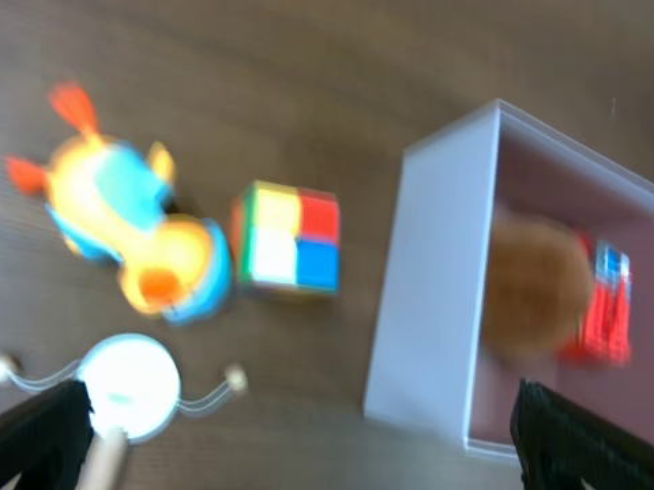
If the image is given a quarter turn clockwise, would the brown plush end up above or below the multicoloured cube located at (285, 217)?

below

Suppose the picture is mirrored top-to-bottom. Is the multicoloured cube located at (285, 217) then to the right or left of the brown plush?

left

